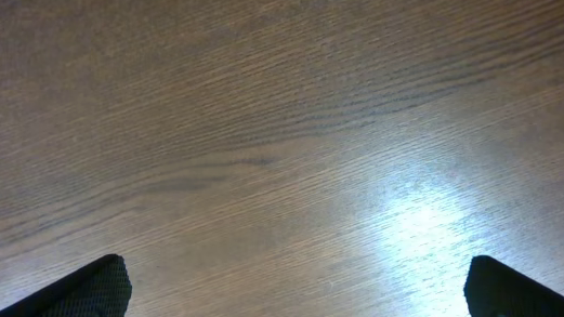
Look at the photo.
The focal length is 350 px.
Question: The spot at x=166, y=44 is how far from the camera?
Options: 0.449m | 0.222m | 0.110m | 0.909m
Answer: 0.222m

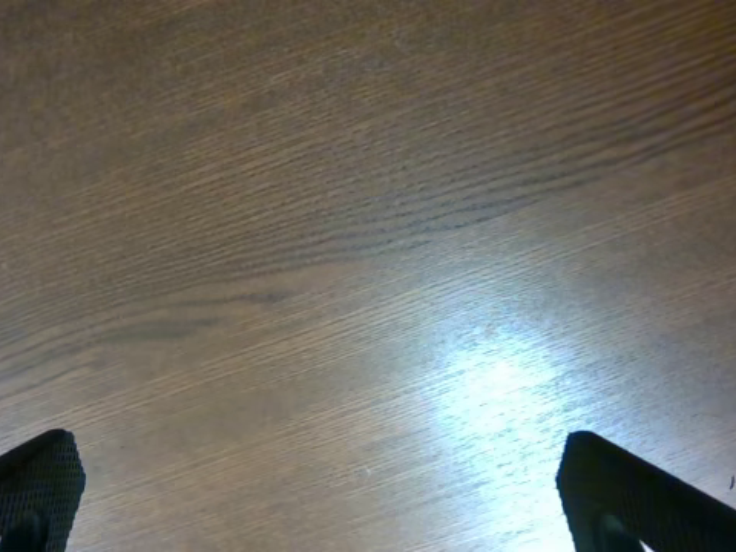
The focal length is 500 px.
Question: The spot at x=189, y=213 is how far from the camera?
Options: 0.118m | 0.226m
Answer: 0.226m

